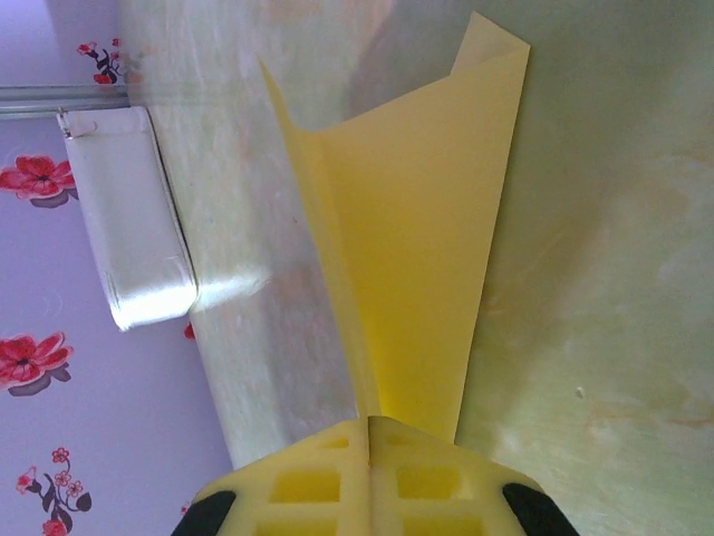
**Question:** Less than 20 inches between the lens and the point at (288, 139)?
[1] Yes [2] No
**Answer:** 1

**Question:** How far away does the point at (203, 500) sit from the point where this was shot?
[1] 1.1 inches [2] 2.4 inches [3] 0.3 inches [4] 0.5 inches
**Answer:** 2

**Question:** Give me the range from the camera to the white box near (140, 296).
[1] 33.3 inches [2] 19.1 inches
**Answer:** 2

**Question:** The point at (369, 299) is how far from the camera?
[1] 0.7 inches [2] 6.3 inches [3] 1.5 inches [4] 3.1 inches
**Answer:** 2

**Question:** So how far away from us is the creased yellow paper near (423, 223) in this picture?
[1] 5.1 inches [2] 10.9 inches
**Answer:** 1

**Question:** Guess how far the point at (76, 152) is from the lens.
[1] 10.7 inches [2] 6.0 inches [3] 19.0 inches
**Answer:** 3

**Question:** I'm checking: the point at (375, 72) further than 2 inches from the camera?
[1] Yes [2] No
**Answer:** 1

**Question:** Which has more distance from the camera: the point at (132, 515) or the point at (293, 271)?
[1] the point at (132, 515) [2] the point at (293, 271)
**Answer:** 1

